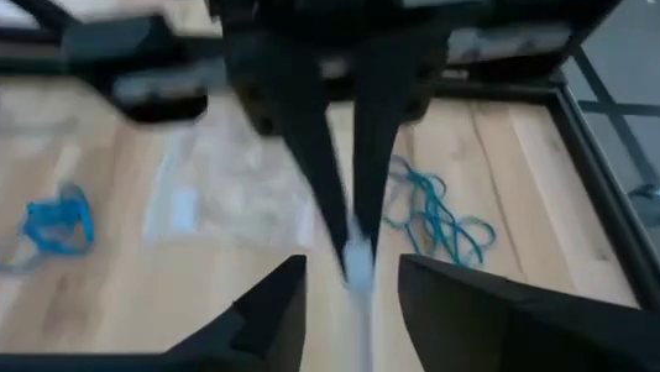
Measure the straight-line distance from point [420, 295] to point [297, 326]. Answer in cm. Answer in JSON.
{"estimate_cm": 2.9}
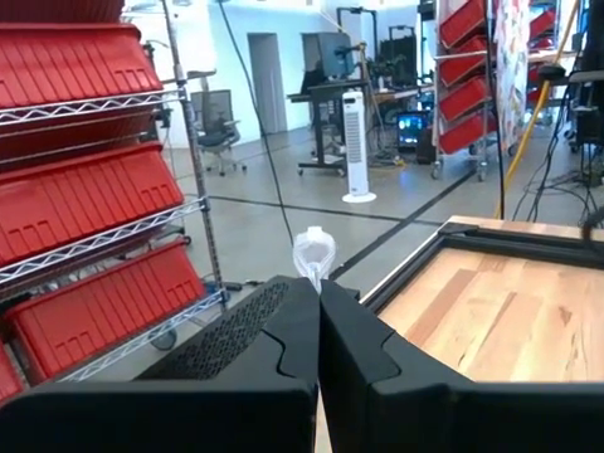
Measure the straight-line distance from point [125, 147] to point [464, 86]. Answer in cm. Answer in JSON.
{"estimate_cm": 320.2}
